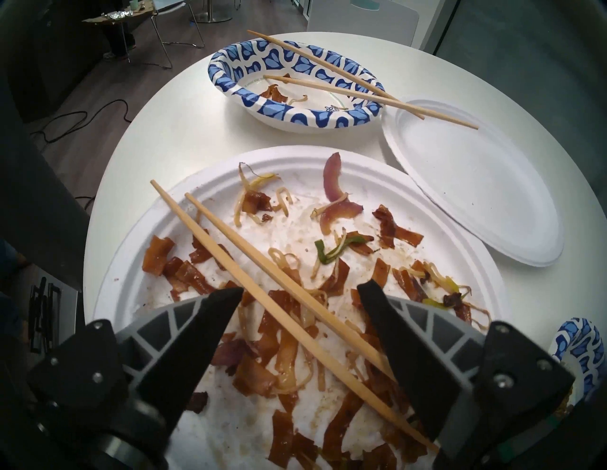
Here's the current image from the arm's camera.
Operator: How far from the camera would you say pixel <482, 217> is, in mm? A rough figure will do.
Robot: 209 millimetres
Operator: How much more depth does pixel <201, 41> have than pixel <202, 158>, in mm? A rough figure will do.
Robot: 1877 millimetres
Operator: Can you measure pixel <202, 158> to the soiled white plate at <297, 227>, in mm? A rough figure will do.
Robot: 105 millimetres
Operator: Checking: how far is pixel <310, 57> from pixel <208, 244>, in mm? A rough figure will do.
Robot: 227 millimetres
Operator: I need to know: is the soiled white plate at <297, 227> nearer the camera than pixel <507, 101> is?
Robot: yes
